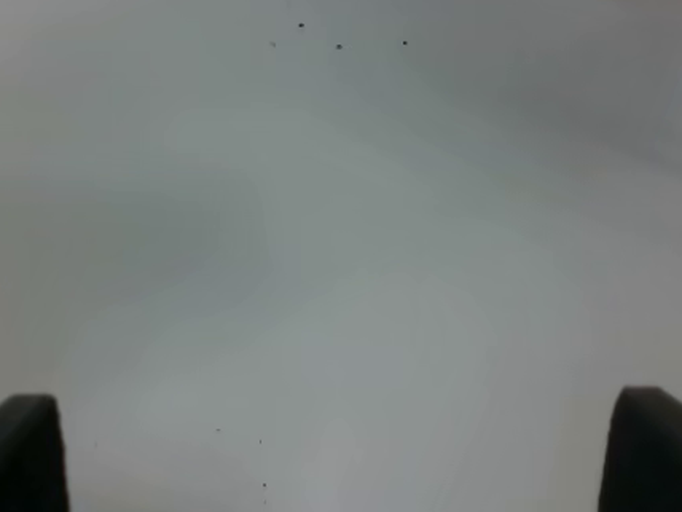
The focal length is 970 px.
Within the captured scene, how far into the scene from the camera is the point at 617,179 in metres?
0.45

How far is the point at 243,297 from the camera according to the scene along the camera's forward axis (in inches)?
16.28

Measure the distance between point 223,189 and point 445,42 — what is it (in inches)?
5.66

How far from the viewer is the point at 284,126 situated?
18.37 inches

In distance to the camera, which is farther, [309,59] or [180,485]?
[309,59]

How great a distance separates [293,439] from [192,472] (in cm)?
4.1

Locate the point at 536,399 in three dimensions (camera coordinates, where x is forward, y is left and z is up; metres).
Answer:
(0.389, -0.077, -0.056)

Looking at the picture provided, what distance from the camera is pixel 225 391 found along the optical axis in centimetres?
38.9

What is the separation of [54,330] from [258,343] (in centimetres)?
8.6

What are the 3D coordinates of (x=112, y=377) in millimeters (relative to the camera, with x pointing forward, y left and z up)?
(392, 93, -49)

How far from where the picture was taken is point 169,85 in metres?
0.48

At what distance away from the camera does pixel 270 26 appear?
50.3cm

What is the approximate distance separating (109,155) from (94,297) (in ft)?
0.26

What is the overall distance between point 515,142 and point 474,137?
19 millimetres

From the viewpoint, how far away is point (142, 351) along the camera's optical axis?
39.9cm

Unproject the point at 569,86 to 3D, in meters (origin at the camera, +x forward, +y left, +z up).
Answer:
(0.483, -0.113, 0.084)

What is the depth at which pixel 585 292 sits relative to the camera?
417 mm

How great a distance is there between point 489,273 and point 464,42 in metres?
0.14

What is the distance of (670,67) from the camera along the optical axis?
0.49 meters
